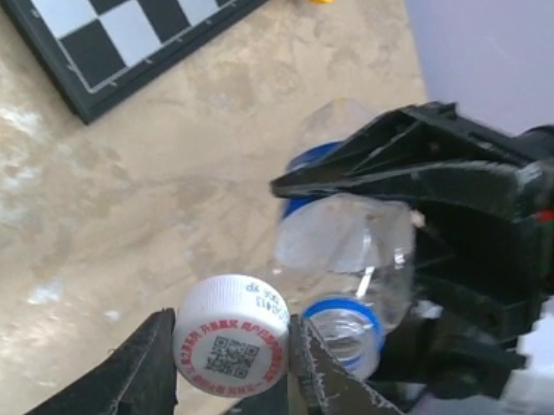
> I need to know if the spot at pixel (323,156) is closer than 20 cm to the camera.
no
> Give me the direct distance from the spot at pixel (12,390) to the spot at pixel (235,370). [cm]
23 cm
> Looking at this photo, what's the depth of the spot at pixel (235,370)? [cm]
14 cm
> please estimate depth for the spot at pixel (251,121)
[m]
0.49 m
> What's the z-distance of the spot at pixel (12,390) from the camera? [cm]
31 cm
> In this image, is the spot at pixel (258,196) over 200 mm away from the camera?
yes
